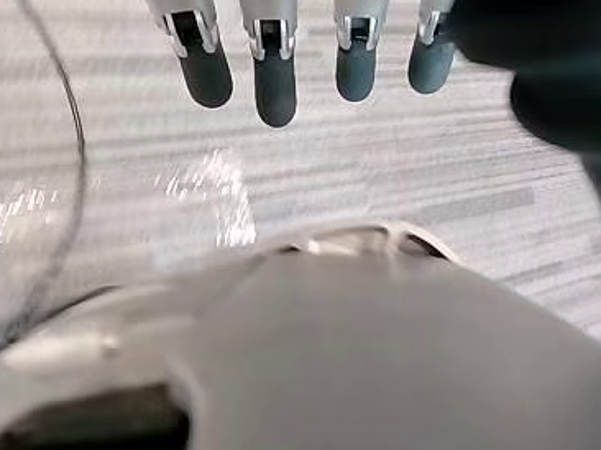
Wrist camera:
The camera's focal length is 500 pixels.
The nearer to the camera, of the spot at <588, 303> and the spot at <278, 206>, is the spot at <278, 206>.
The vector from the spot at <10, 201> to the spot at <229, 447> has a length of 471 millimetres.
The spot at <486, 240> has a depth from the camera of 734 millimetres.
